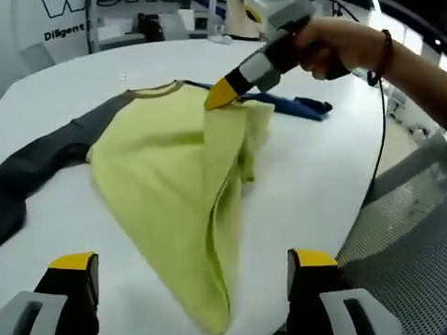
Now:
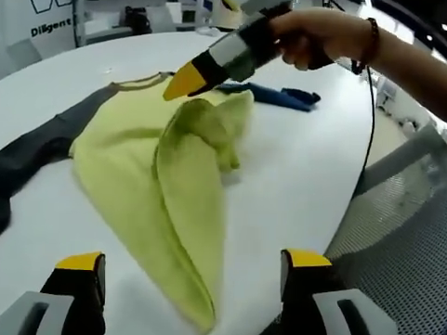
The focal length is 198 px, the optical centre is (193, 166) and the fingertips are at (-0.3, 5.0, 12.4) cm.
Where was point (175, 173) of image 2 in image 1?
[195, 182]
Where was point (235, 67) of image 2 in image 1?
[262, 81]
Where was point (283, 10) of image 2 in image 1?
[305, 22]
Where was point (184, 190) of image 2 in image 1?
[202, 199]
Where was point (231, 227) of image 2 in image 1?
[247, 235]
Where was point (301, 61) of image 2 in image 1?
[319, 71]
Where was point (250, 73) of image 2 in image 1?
[272, 85]
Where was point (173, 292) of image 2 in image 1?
[186, 297]
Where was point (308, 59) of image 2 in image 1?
[326, 69]
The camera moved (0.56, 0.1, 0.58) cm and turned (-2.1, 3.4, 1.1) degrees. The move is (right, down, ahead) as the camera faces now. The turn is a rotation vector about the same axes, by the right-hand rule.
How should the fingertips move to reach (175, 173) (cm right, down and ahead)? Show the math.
Match in image 1: (195, 182)
Lens distortion: small
Without the rotation = (195, 182) rotated by (2.1, -3.4, -1.1) degrees = (183, 175)
Disparity in x = 183 - 175 = 8 px, too small to triangulate
Depth ≈ 20.6 cm
Right of the camera = (x - centre x) * depth / focal length = (175 - 193) * 20.6 / 198 = -1.9 cm
Down from the camera = (y - centre y) * depth / focal length = (173 - 166) * 20.6 / 198 = 0.7 cm
Offset = (right, down, depth) - fingertips = (-1.9, 0.7, 20.6) - (-0.3, 5.0, 12.4) = (-1.6, -4.3, 8.2) cm
Would closing now pinch that exact spot? no
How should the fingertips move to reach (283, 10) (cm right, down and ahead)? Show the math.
Match in image 1: (305, 22)
Lens distortion: too large to triangulate
Depth ≈ 13.0 cm
Right of the camera ≈ 8.7 cm
Down from the camera ≈ -15.0 cm
Offset = (right, down, depth) - fingertips = (8.7, -15.0, 13.0) - (-0.3, 5.0, 12.4) = (9.0, -20.0, 0.6) cm
Would closing now pinch that exact spot? no
